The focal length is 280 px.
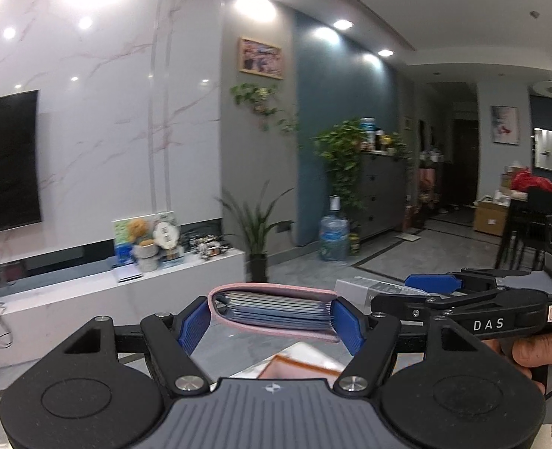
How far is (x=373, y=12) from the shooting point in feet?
7.730

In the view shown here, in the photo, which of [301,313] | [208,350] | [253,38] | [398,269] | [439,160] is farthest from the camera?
[439,160]

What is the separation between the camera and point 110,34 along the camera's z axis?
116.7 cm

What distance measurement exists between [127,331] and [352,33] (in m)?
3.565

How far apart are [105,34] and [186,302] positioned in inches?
68.46

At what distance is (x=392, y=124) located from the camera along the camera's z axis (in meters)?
3.511

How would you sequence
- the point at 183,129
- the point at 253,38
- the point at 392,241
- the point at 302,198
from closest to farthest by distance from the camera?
1. the point at 183,129
2. the point at 253,38
3. the point at 302,198
4. the point at 392,241

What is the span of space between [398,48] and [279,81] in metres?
2.209

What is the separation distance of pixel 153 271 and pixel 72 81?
122.9 centimetres

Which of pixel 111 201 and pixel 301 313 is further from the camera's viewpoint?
pixel 111 201

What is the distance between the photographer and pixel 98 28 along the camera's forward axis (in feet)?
3.617

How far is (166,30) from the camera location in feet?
4.577

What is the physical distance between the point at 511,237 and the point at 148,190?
311.0 centimetres

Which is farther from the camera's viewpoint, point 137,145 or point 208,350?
point 137,145

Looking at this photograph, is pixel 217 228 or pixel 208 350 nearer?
pixel 208 350

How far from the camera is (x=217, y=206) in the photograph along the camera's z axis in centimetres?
191.4

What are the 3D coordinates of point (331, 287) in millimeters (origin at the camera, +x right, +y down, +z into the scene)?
(398, 450, 1950)

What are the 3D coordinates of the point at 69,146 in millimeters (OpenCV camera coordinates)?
(-1132, -447, 1186)

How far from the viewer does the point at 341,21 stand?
2348 millimetres

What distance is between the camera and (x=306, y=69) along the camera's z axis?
228.6 cm

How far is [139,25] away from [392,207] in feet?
9.923

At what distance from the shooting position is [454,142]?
485.1 centimetres

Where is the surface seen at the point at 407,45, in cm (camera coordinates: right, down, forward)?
(183.9, -254.2, 300.7)
